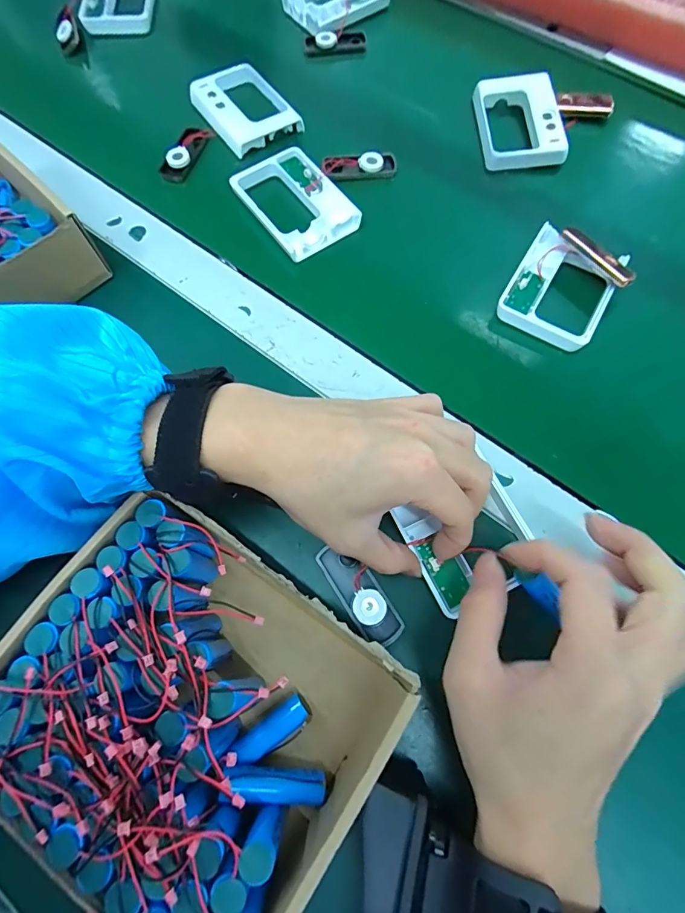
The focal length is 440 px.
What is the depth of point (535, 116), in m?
0.38
